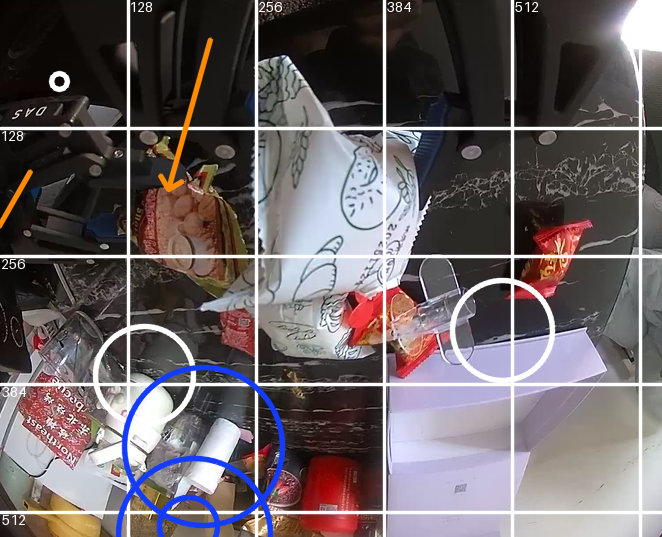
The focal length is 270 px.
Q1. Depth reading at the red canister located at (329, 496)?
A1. 33.3cm

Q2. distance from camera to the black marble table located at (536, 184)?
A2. 13.1cm

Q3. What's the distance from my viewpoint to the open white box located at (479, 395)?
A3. 17.1cm

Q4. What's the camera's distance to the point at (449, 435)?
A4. 31.7cm

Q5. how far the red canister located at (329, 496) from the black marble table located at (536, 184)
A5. 50.0cm

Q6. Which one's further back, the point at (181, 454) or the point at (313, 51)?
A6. The point at (181, 454)

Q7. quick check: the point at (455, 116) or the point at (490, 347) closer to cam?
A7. The point at (455, 116)

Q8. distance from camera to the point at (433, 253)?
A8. 17.1cm

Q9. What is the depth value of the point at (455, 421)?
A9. 29.1cm

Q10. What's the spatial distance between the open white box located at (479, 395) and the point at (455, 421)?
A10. 16.8cm

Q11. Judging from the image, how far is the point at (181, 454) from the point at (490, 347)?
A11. 46.8cm

